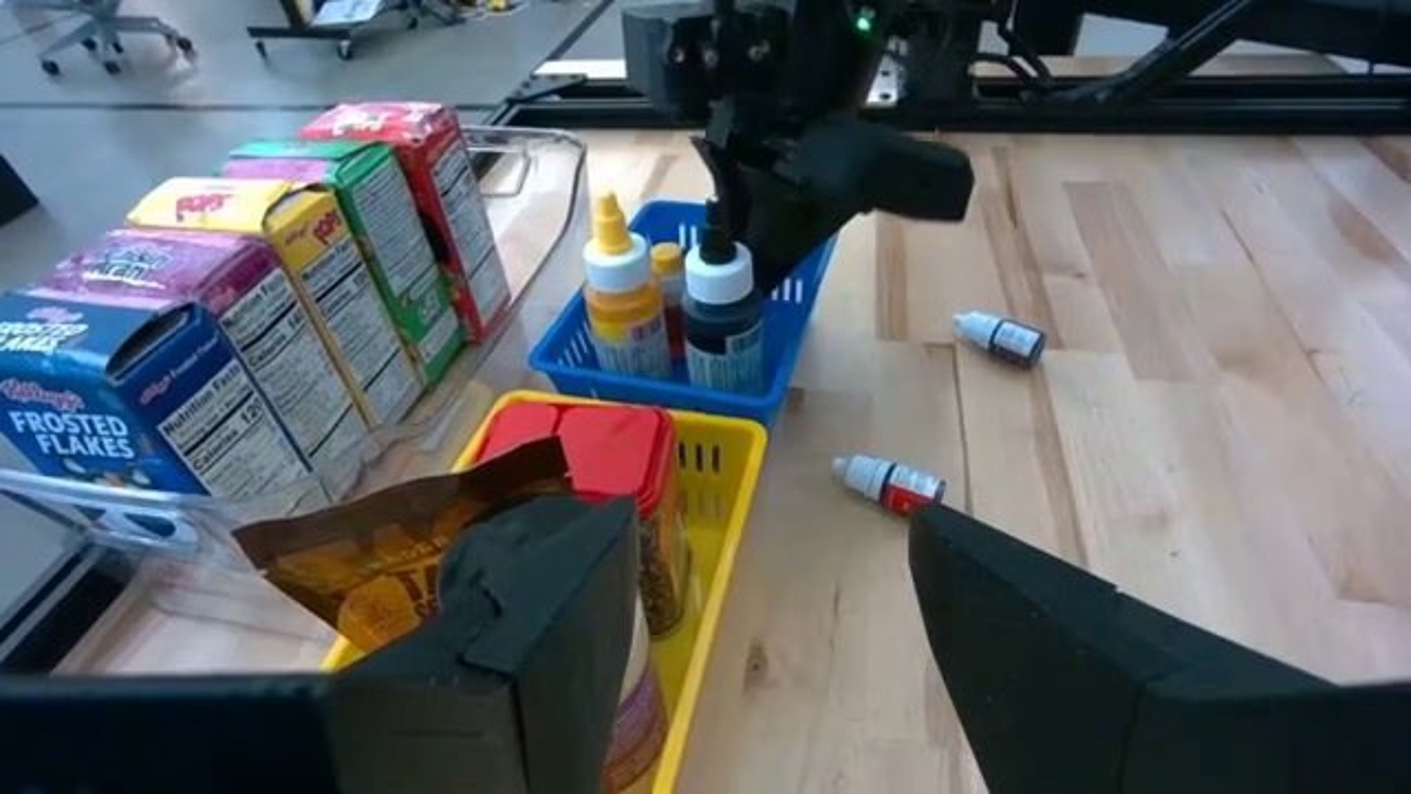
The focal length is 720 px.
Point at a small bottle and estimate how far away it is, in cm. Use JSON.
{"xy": [620, 290], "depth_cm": 29.9}
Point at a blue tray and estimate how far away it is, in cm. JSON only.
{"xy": [669, 219], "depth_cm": 41.1}
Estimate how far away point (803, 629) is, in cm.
27.4
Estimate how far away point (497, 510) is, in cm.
18.5
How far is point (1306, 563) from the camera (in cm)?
27.9
